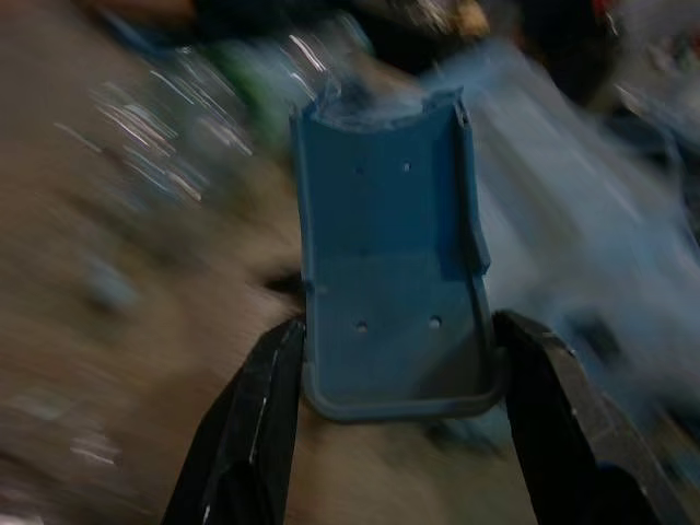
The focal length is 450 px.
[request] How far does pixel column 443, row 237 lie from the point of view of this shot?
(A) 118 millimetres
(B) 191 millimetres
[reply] A
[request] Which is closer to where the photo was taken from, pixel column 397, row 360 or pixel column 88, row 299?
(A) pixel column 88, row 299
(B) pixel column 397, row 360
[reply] B
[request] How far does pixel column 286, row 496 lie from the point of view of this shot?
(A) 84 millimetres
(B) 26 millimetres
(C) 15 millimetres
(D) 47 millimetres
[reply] A
